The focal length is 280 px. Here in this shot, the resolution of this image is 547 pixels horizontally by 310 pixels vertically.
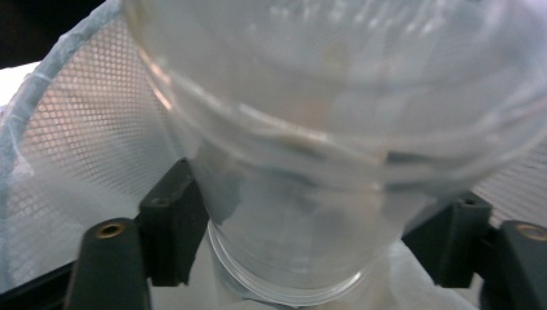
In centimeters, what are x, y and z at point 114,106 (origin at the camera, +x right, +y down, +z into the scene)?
(-9.3, -2.8, 16.4)

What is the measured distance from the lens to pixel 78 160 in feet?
0.467

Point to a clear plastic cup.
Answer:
(323, 129)

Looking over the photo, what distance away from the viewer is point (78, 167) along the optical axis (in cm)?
14.2

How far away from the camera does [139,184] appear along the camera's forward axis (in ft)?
0.620

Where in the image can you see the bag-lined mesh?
(78,129)

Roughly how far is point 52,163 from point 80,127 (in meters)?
0.026

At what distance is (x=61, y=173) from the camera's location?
0.427 feet

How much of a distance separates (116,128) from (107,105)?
0.63 inches

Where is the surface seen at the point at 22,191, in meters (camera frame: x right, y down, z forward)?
(-0.099, 0.015, 0.110)

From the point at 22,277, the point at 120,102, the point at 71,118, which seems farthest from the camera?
the point at 120,102

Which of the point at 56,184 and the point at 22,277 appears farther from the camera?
the point at 56,184

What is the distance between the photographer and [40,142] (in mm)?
123

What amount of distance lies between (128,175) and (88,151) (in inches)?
1.33

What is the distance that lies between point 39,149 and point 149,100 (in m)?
0.075

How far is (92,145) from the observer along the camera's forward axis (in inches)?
6.02

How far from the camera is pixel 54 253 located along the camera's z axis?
11.1cm

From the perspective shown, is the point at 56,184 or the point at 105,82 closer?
the point at 56,184

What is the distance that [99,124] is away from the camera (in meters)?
0.157
